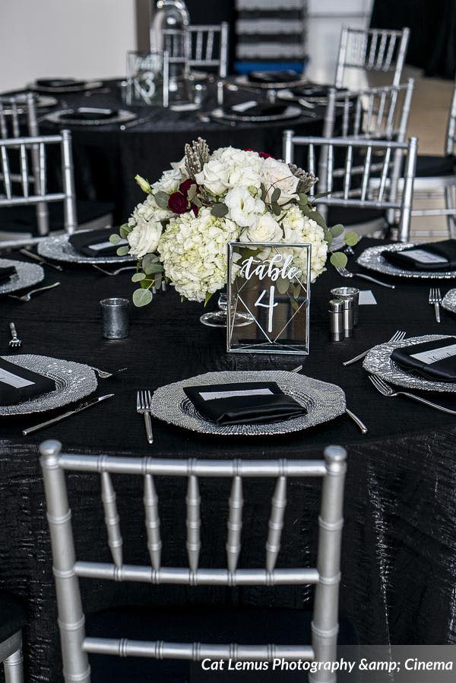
Let me know the depth of the black folded napkin at pixel (243, 403). (in meters) A rough figure will do. 2.1
distance from camera to the white place card at pixel (234, 393), in meters? A rough figure will do. 2.2
Does pixel (95, 238) appear deeper in the image than the silver beaded charger plate at pixel (289, 384)? yes
Work out how far the silver knife at pixel (67, 414) is from the camera's viewpoint. (in meters) A rough figure will do. 2.2
